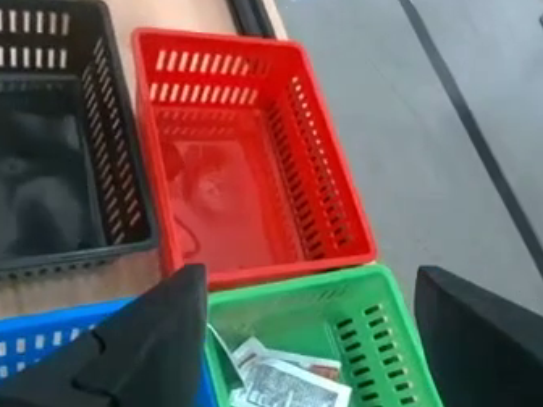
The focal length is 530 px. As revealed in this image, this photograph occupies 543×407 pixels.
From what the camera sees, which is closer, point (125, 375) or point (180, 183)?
point (125, 375)

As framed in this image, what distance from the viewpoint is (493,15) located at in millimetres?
2358

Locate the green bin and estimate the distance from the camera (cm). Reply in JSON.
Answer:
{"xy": [367, 356], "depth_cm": 29.4}

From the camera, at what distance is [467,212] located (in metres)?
1.685

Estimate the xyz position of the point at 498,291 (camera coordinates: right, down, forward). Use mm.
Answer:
(674, 261, 1572)

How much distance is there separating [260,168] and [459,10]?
7.318 ft

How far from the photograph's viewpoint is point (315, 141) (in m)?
0.326

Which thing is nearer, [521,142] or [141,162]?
[141,162]

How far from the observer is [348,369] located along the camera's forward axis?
30.3 cm

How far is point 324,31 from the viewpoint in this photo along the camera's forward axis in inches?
72.02

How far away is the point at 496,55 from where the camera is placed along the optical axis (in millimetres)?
2208

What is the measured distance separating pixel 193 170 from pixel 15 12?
132 millimetres

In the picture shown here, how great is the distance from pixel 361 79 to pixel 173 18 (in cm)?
147.2

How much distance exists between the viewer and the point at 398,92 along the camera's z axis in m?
1.828

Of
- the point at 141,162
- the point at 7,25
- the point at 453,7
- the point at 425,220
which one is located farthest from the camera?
the point at 453,7

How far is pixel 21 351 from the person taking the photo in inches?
8.32

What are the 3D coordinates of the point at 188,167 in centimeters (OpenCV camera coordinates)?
(-5.2, -2.3, 32.9)

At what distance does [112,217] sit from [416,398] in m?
0.184
